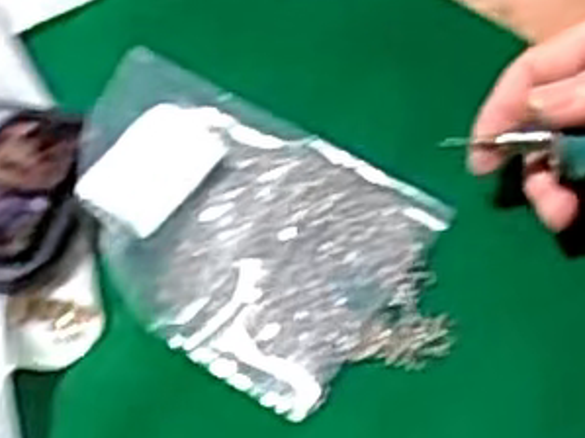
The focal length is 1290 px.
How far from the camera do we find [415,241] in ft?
1.462

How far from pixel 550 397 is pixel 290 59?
165 millimetres

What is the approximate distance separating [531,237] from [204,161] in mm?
118

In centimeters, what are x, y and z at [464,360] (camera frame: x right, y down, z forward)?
(5.6, 4.6, 42.2)

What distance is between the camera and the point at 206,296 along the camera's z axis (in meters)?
0.436

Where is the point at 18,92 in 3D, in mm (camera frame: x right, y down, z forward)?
(-102, -47, 481)

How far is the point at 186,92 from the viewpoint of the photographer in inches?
18.77

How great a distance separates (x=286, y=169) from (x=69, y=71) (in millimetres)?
95

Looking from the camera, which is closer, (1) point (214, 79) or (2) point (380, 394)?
(2) point (380, 394)

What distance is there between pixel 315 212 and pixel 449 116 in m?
0.062

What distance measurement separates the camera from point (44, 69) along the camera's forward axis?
0.492 meters

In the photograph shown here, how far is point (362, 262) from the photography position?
0.442 meters

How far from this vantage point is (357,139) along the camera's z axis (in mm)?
470

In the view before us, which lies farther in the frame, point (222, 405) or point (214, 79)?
point (214, 79)

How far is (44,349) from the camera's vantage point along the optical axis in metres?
0.431

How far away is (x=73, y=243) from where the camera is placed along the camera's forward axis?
17.16 inches

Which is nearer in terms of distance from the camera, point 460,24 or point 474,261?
point 474,261

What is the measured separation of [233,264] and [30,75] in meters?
0.112

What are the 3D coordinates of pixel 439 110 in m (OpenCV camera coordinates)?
(0.053, -0.039, 0.471)

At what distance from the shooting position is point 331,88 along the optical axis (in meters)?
0.484

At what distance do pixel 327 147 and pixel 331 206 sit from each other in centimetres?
2.5
